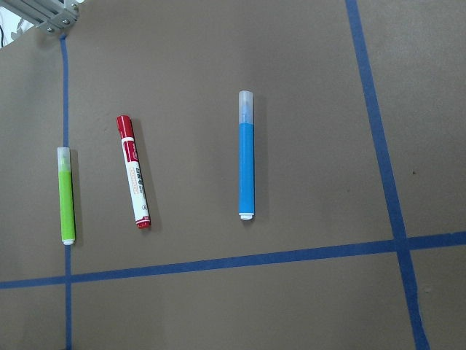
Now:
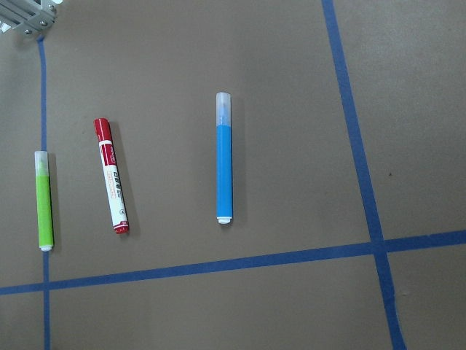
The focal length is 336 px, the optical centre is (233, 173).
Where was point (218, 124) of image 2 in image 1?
[241, 122]
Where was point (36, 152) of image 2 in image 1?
[59, 148]
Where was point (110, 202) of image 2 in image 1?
[132, 197]
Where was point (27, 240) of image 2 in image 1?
[49, 234]
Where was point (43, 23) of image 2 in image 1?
[65, 22]
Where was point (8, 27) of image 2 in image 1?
[31, 25]
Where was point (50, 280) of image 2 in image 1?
[72, 273]
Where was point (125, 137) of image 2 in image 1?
[147, 134]
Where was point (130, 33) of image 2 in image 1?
[152, 32]
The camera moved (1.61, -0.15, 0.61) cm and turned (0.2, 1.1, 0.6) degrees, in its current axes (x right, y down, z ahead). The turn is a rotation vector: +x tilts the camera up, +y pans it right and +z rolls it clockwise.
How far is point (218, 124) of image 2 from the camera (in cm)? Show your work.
Match in image 1: (241, 122)
Lens distortion: small
With the camera's turn undone = (241, 122) rotated by (-0.2, -1.1, -0.6) degrees = (234, 123)
Parallax in x = 234 - 218 = 16 px
Pixels from centre = 234 - 233 = 1 px
Depth = (focal length * move right - pixels from centre * move ahead) / parallax = (336 * 1.61 - 1 * 0.61) / 16 = (540.96 - 0.61) / 16 = 540.35 / 16 = 33.8 cm
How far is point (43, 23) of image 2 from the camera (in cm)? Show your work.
Match in image 1: (65, 22)
Lens distortion: small
With the camera's turn undone = (65, 22) rotated by (-0.2, -1.1, -0.6) degrees = (56, 24)
Parallax in x = 56 - 43 = 13 px
Pixels from centre = 56 - 233 = -177 px
Depth = (focal length * move right - pixels from centre * move ahead) / parallax = (336 * 1.61 - (-177) * 0.61) / 13 = (540.96 - (-107.97)) / 13 = 648.93 / 13 = 49.9 cm
